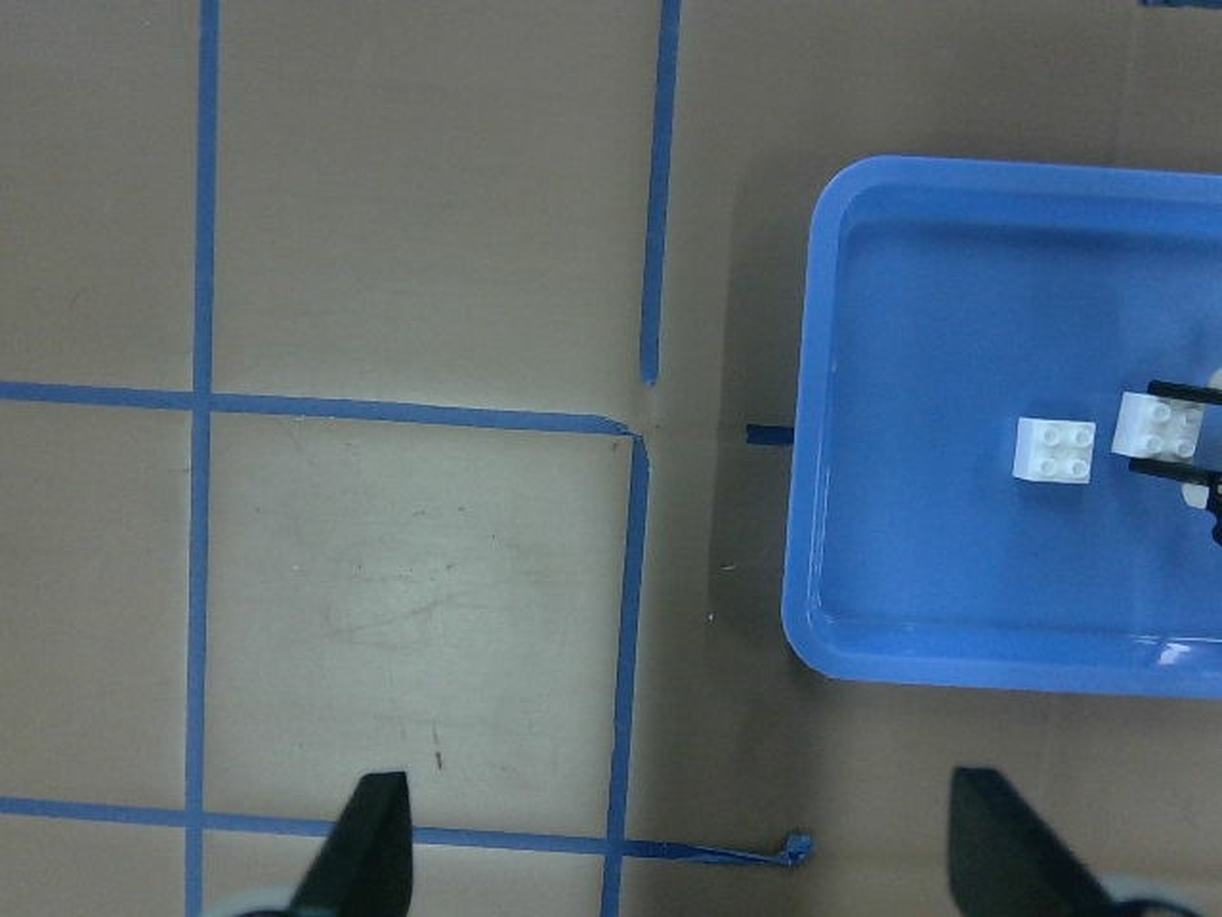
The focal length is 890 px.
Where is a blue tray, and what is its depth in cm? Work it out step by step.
Location: (982, 295)
Edges: (1000, 687), (1027, 165)
Size in the image = √((1027 - 1000)² + (687 - 165)²) = 523 px
Physical size ≈ 26.5 cm
Depth = focal length × physical size / size in the image = 890 × 26.5 / 523 = 45.1 cm
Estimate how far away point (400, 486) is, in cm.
48.7
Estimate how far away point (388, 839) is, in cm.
13.1
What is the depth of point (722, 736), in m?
0.498
